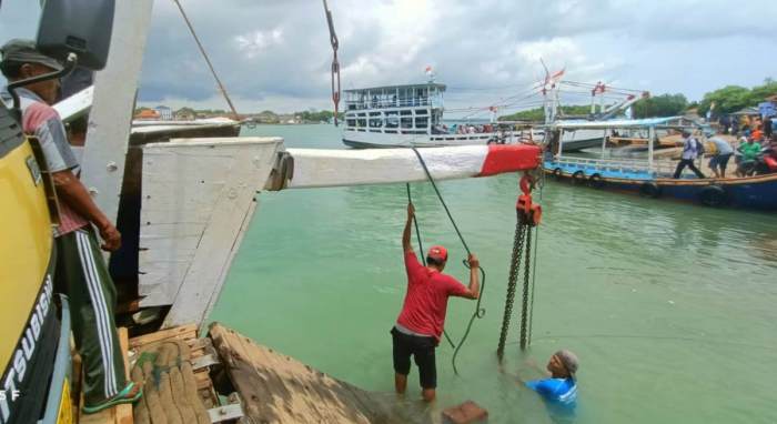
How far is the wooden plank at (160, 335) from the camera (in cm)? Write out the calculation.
Opposite edges: (130, 340), (198, 332)
Actual size ≈ 41.1 cm
Size in the image = √((198 − 130)² + (340 − 332)²) = 68 px
Focal length ≈ 490 px
Distance from the camera = focal length × actual size ÷ size in the image = 490 × 41.1 ÷ 68 = 296.2 cm
